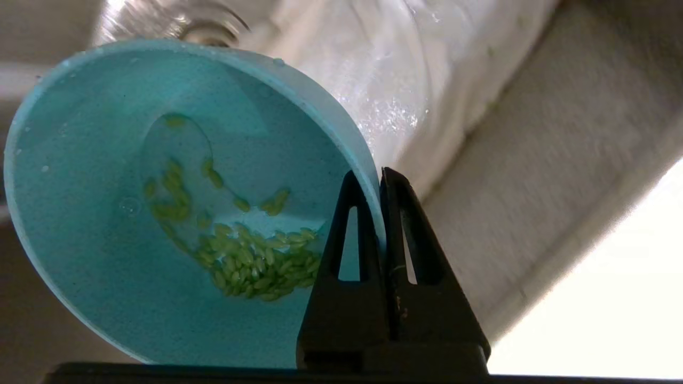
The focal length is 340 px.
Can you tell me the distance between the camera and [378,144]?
1.215ft

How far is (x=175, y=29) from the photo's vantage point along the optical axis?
1.266 ft

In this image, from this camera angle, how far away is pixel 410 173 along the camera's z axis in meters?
0.376

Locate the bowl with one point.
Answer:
(107, 224)
